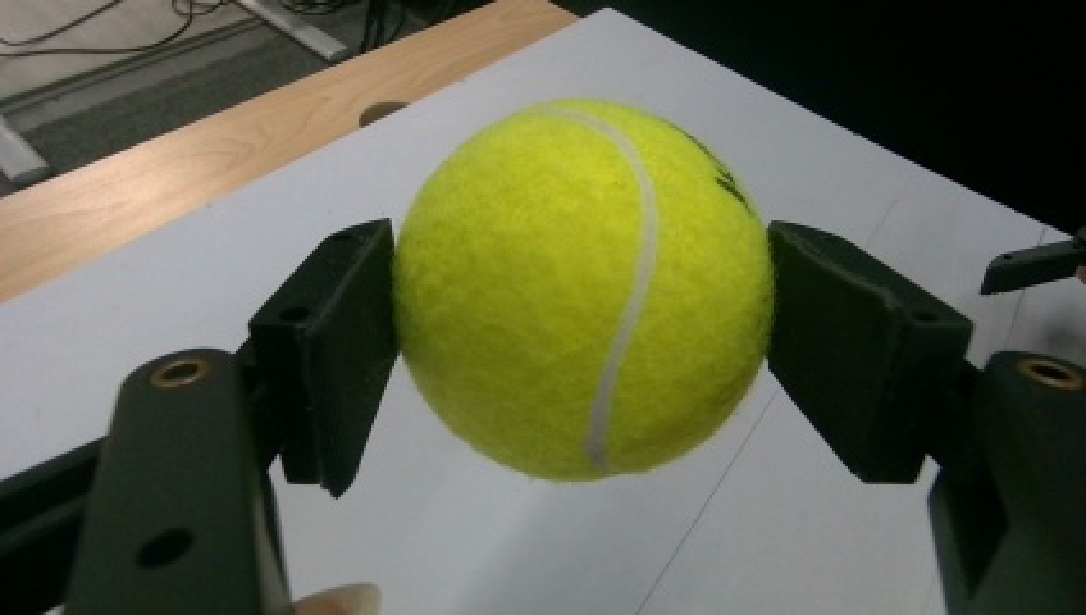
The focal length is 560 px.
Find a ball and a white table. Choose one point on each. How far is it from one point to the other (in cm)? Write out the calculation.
Ball: at (582, 290), depth ≈ 6.6 cm
White table: at (792, 539), depth ≈ 23.8 cm
Gap across the image ≈ 14.5 cm
Depth gap = 23.8 − 6.6 = 17.2 cm
Distance = √(gap across the image² + depth gap²) = √(14.5² + 17.2²) = 22.5 cm
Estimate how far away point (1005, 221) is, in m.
0.401
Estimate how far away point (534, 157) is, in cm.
7.2
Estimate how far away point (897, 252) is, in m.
0.365
